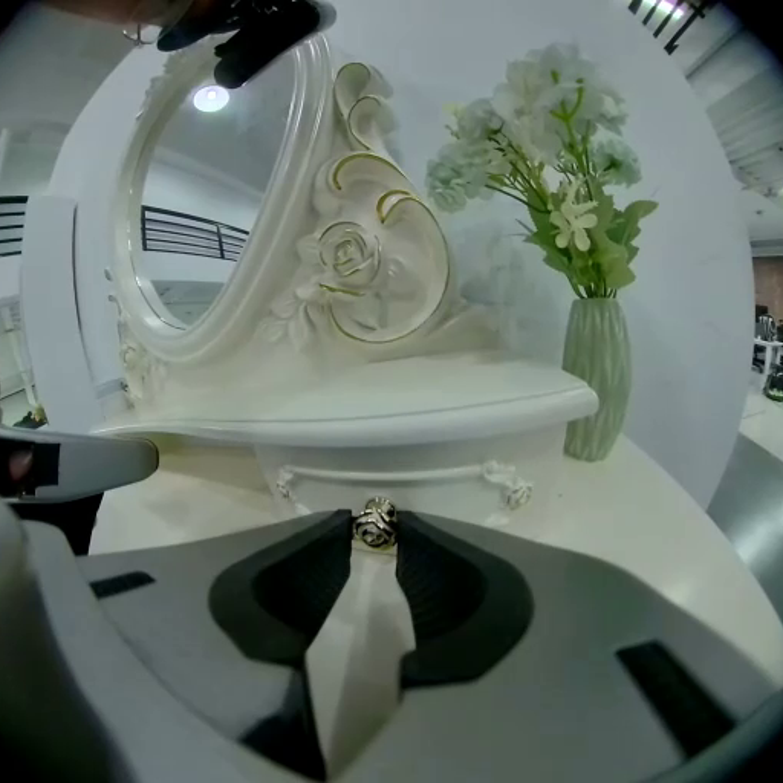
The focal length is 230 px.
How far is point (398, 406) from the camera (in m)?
0.09
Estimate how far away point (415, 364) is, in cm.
16.9
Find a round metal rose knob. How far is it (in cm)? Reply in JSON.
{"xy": [373, 526], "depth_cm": 8.1}
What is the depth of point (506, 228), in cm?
19.3
